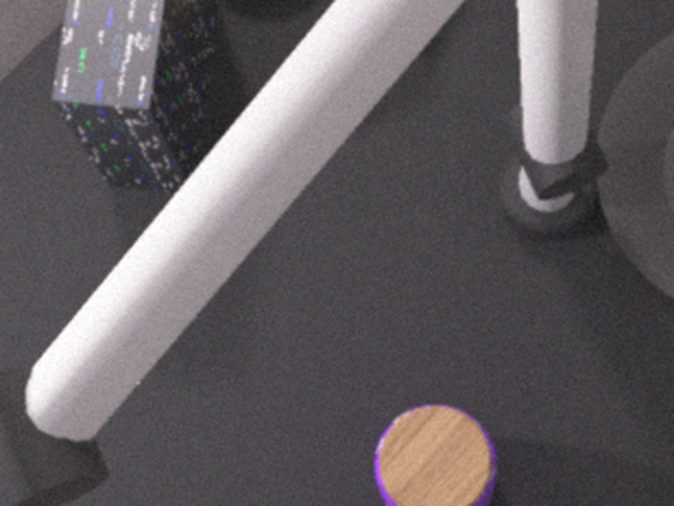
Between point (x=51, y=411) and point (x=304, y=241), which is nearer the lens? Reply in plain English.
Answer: Point (x=51, y=411) is closer to the camera.
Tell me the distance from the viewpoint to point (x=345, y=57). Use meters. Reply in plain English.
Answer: It's about 0.8 meters away.
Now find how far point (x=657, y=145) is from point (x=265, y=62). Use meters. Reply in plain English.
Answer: ~0.3 meters
